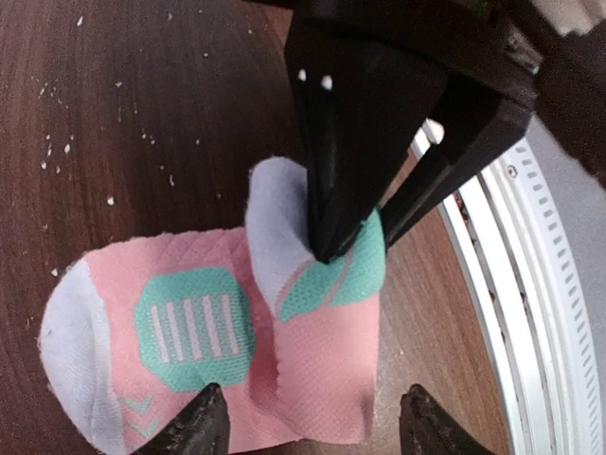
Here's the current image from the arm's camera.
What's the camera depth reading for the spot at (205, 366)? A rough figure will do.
0.11m
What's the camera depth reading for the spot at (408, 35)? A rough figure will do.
0.05m
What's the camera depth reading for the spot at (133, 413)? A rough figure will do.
0.10m
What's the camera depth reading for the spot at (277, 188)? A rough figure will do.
0.12m
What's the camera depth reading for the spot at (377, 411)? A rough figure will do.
0.13m
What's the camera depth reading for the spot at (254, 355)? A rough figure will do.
0.11m
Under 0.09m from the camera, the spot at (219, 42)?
no
